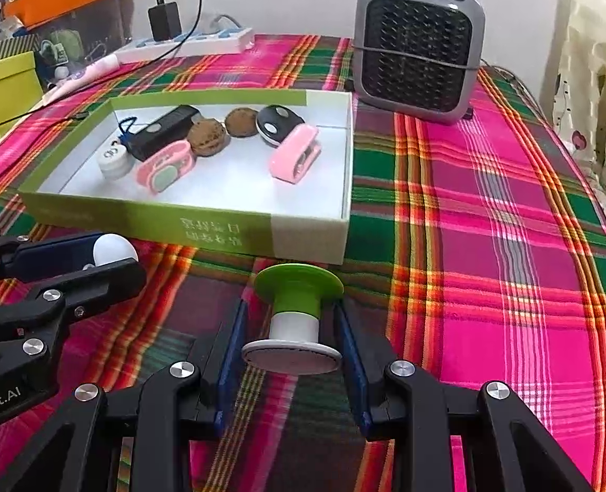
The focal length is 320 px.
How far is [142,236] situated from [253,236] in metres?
0.076

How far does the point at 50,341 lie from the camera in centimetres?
7.5

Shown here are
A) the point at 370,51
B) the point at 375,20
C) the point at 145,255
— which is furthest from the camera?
the point at 370,51

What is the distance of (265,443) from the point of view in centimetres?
12.1

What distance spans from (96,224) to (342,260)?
0.525ft

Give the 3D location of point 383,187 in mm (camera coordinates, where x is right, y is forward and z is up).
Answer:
(57, 219, 40)

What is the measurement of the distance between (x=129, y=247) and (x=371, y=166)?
0.177 meters

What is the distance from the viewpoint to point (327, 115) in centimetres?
25.8

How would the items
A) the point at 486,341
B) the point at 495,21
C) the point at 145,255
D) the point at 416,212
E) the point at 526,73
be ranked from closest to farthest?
the point at 486,341 < the point at 145,255 < the point at 416,212 < the point at 495,21 < the point at 526,73

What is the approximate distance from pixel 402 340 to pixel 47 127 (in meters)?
0.463

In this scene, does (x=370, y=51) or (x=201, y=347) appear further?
(x=370, y=51)

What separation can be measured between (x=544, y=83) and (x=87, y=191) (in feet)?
2.564

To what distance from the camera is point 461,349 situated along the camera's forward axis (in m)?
0.146

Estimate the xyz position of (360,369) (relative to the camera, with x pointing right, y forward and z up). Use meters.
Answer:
(0.016, 0.083, -0.034)

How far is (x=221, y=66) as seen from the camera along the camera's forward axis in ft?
1.247

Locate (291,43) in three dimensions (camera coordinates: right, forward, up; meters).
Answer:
(-0.015, 0.447, 0.325)

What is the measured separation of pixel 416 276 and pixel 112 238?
0.159 m

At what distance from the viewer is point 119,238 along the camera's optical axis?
0.433 feet

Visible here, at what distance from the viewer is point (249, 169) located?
0.231 metres

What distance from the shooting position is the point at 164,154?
8.82 inches

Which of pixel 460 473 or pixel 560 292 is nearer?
pixel 460 473

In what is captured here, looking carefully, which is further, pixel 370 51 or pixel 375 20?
pixel 370 51

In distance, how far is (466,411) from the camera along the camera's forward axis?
0.067m
